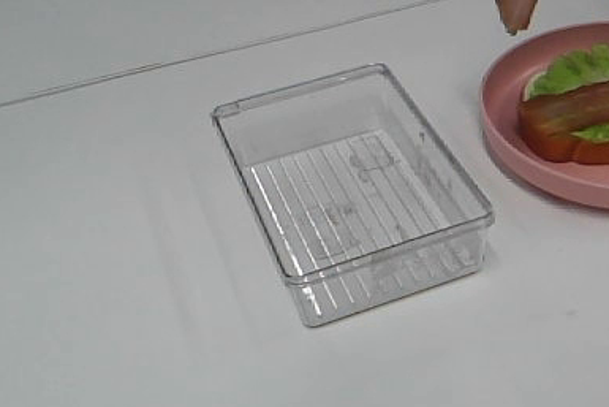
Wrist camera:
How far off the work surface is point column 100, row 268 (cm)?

0.0 centimetres

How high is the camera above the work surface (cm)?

35.9 centimetres

